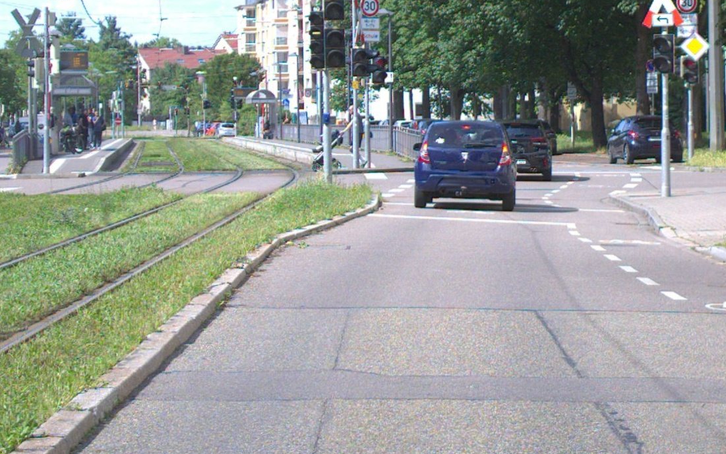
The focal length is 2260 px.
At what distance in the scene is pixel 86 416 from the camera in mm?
10819

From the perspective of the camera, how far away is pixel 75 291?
61.4ft

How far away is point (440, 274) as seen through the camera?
22011 millimetres

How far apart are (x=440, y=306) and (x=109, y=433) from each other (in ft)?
25.0

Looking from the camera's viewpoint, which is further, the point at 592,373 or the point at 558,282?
the point at 558,282

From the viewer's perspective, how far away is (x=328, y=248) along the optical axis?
83.4 feet

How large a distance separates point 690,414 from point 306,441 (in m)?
2.17

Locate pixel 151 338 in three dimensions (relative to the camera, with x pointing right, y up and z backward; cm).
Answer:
(-134, -70, -1437)

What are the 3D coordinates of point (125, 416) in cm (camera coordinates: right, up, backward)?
(-118, -94, -1135)

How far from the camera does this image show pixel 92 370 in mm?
12061

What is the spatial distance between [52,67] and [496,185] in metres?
35.1

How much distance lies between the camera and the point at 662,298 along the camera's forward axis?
19.2 m

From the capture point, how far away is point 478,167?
37.4m

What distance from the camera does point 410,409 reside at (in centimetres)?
1162

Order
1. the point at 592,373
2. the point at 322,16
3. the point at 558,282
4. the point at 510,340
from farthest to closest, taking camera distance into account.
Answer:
the point at 322,16 > the point at 558,282 > the point at 510,340 > the point at 592,373

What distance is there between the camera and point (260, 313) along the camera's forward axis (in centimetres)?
1736

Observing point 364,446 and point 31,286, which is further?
point 31,286

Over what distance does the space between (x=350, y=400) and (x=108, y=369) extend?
55.6 inches

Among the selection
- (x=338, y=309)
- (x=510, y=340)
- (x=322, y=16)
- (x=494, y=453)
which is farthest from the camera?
(x=322, y=16)

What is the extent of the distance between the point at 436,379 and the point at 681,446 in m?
2.75

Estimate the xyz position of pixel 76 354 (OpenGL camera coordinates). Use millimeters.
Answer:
(-1768, -780, -14004)

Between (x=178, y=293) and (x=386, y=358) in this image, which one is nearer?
(x=386, y=358)

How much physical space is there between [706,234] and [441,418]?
19.7m
